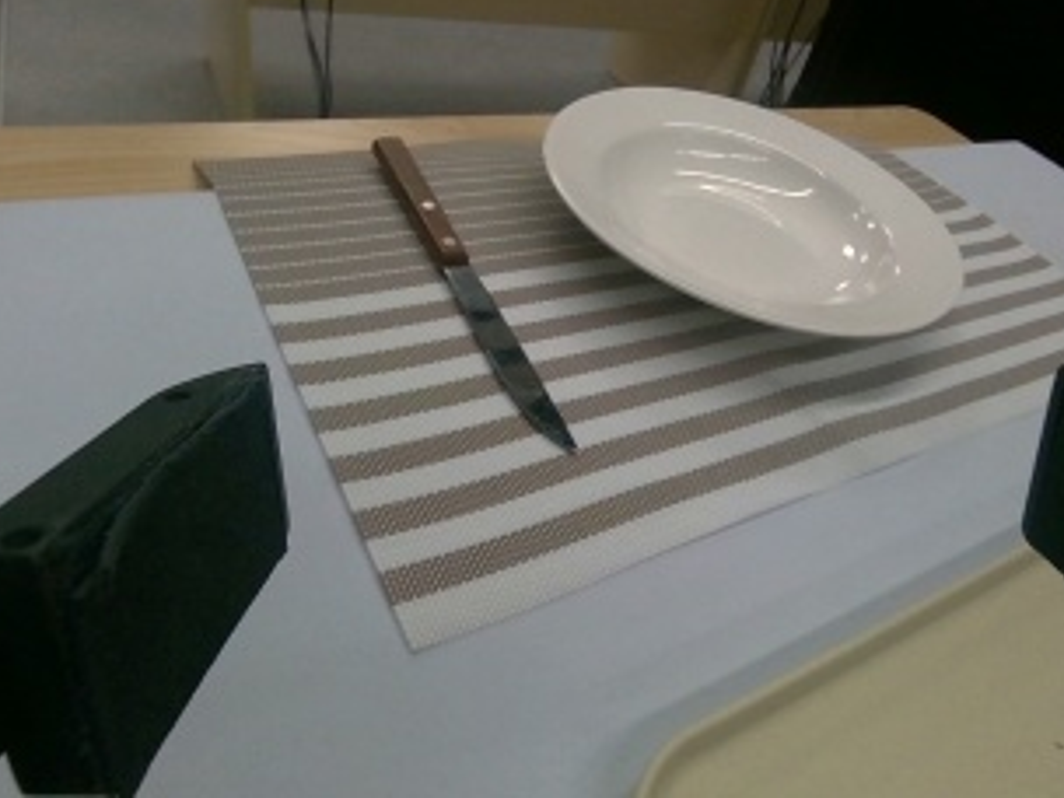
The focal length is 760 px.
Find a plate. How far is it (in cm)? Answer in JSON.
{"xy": [757, 211], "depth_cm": 42.0}
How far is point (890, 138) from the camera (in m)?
0.632
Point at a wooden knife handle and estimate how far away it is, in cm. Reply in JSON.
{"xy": [418, 194], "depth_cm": 35.3}
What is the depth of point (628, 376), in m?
0.308
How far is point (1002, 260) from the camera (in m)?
0.465
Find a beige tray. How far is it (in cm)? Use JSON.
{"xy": [992, 701], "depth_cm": 23.3}
